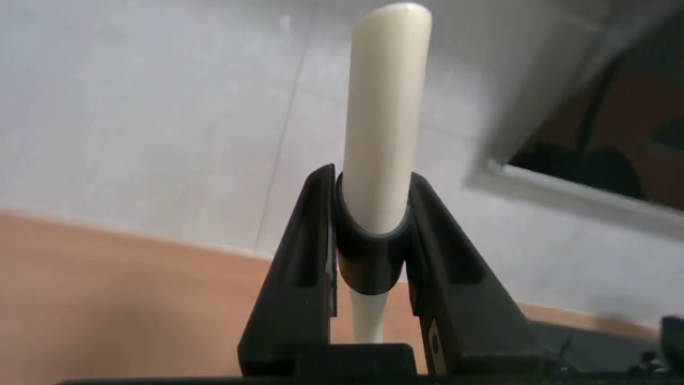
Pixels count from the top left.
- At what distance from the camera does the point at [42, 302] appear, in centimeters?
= 55.0
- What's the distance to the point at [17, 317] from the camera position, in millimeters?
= 517
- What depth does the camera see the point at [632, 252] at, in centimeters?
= 99.6
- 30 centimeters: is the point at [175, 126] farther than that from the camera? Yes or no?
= yes
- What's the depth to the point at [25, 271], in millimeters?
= 591
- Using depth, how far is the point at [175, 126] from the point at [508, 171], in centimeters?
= 66.3
